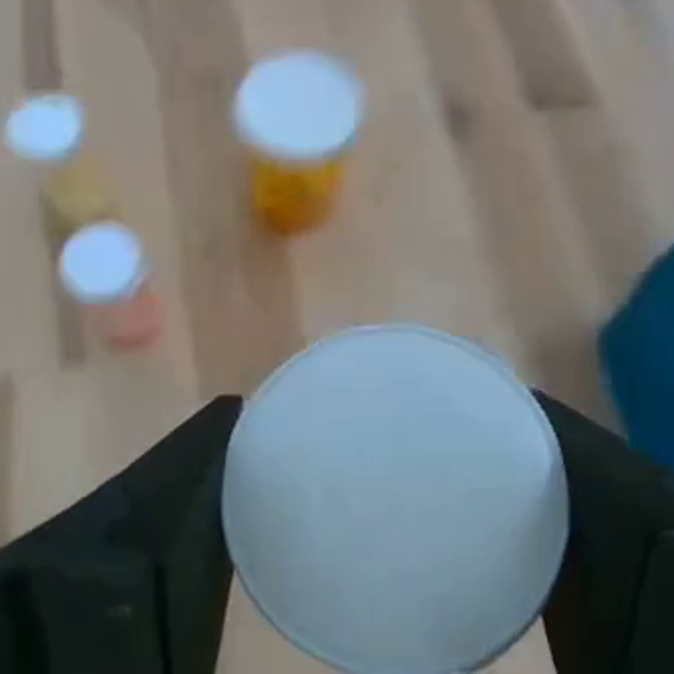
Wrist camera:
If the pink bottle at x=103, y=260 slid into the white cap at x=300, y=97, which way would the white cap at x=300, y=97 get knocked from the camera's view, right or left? right
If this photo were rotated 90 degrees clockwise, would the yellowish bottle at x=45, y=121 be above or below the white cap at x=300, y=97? above
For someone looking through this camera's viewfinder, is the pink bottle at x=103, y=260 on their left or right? left
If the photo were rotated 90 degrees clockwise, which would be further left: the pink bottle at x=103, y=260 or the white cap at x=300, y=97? the pink bottle
